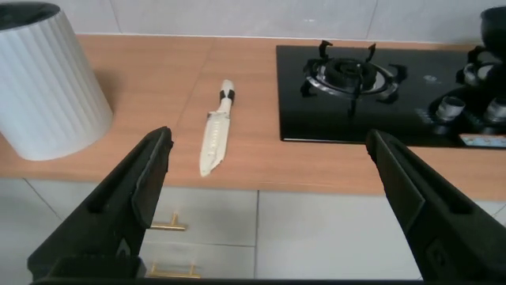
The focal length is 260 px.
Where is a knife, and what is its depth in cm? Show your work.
Pixel: (216, 129)
Edge pixels: (205, 126), (229, 130)
Apparent span = sqrt((229 - 205)^2 + (130 - 126)^2) = 24 px
Actual span ≈ 4.4 cm
Distance = focal length * actual span / apparent span = 260 * 4.4 / 24 = 47.7 cm
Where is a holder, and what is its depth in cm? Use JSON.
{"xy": [47, 80], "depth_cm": 35.9}
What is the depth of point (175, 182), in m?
0.409
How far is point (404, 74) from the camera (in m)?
0.671
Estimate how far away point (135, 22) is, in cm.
84.2
